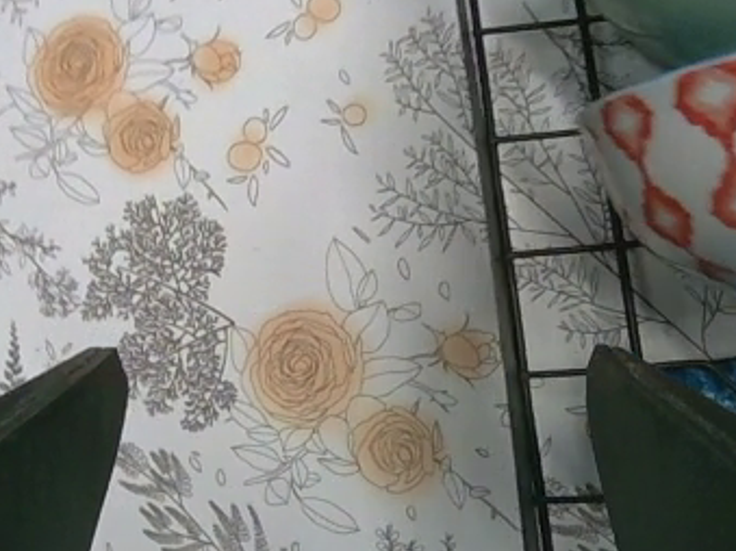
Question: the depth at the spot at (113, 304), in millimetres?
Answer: About 306 mm from the camera.

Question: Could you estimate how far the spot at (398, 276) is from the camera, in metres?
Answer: Maybe 0.284 m.

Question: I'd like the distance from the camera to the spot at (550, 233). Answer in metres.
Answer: The depth is 0.275 m.

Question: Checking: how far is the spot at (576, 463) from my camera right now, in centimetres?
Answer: The spot at (576, 463) sits about 26.3 cm away.

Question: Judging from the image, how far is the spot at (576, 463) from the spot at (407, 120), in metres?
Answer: roughly 0.125 m

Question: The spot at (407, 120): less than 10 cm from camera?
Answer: No

